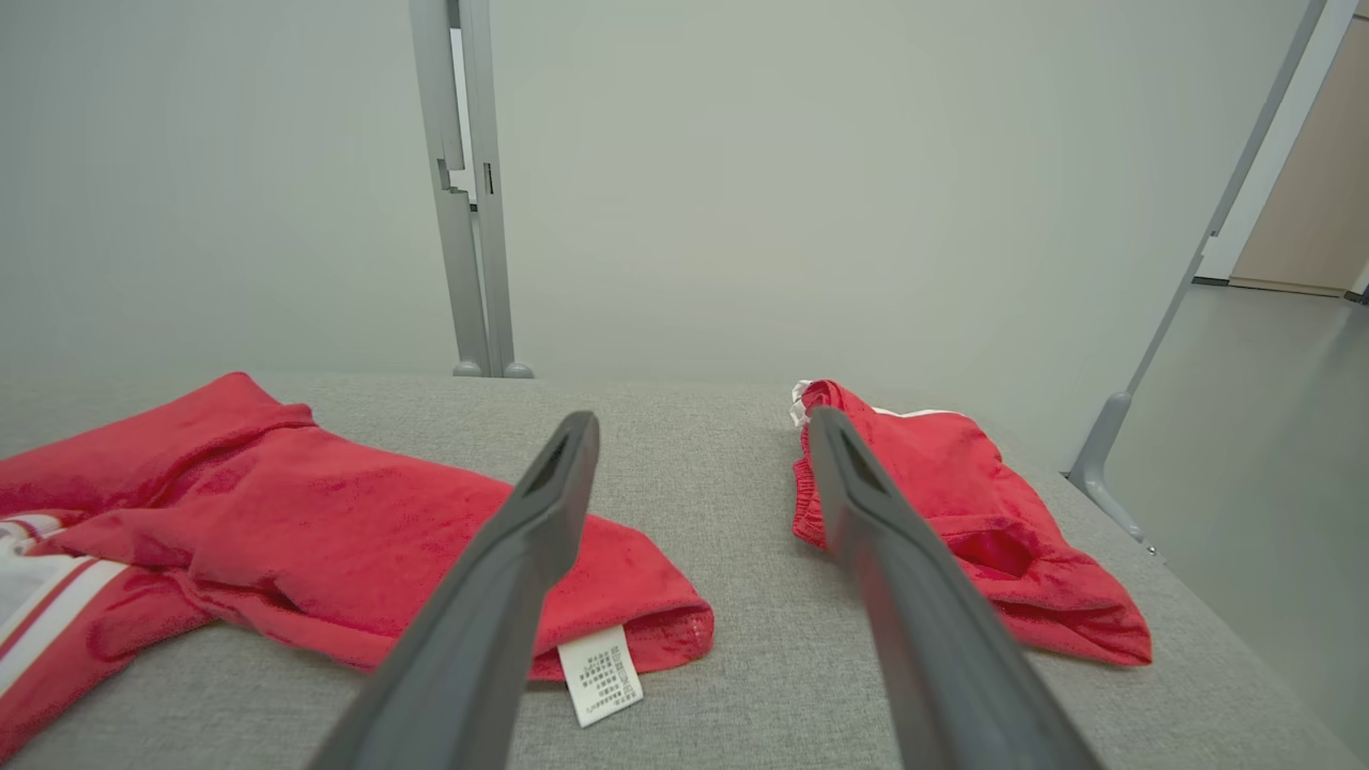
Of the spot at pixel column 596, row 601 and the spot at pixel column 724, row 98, the spot at pixel column 724, row 98 is higher.
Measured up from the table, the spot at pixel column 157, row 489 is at 4 cm.
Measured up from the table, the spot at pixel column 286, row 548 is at 4 cm.
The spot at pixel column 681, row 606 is 2 cm above the table.
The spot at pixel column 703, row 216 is 9 cm above the table.
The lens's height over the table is 21 cm.
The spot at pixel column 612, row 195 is 10 cm above the table.
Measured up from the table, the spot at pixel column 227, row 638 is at 0 cm.
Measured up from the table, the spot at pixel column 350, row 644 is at 2 cm.
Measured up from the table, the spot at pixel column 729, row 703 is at 0 cm.
